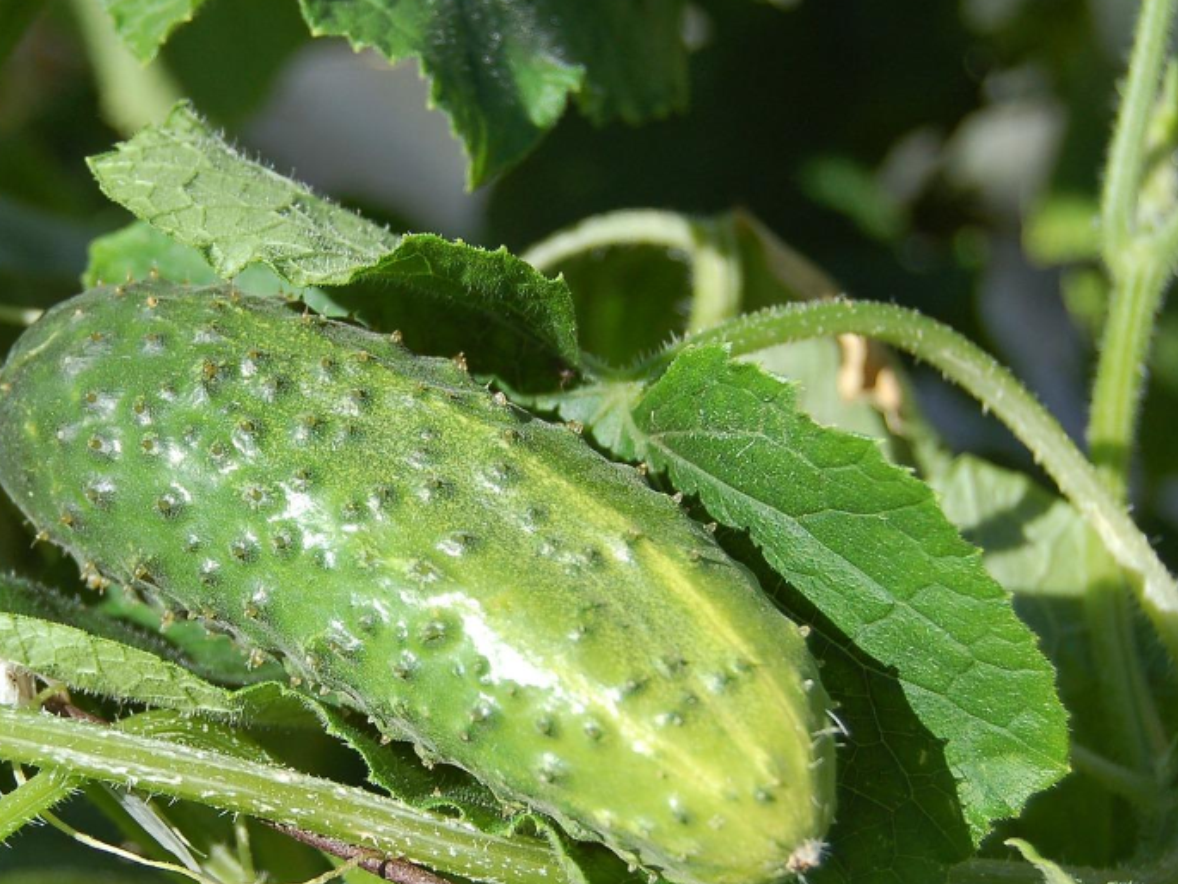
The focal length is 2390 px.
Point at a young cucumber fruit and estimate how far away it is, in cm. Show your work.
Position in the image: (425, 564)
Opposite edges: (23, 339), (828, 797)
Apparent size = sqrt((828 - 23)^2 + (797 - 339)^2) = 926 px
True size: about 9.5 cm
Depth = focal length * true size / apparent size = 2390 * 9.5 / 926 = 24.5 cm
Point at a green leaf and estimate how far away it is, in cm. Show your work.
Position in the image: (332, 253)
Opposite edges: (92, 164), (576, 346)
Apparent size = sqrt((576 - 92)^2 + (346 - 164)^2) = 517 px
True size: about 6.0 cm
Depth = focal length * true size / apparent size = 2390 * 6.0 / 517 = 27.7 cm
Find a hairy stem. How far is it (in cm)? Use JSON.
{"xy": [47, 745], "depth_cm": 25.3}
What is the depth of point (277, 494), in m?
0.251
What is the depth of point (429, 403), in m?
0.256
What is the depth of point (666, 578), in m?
0.237
